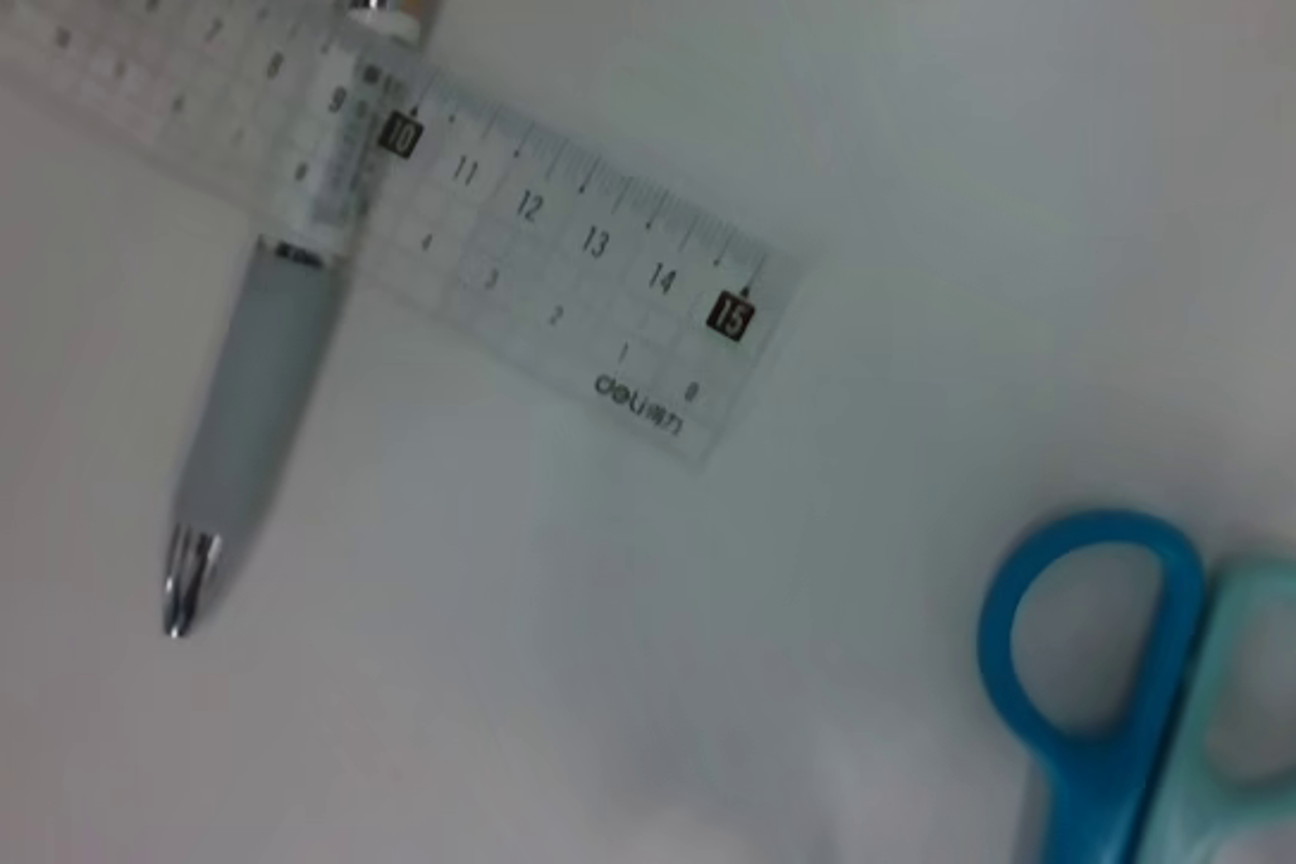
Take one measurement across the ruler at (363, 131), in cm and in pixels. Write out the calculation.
Physical size ≈ 2.9 cm
Endpoints: (303, 243), (407, 52)
Size in pixels = √((407 − 303)² + (243 − 52)²) = 217 px
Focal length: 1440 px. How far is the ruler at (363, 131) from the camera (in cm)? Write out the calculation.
Depth = focal length × physical size / size in pixels = 1440 × 2.9 / 217 = 19.2 cm
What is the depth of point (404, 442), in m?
0.20
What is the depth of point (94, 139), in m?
0.20
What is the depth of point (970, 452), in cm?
19.3
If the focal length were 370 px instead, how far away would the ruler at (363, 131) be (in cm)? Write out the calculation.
Depth = focal length × physical size / size in pixels = 370 × 2.9 / 217 = 4.9 cm
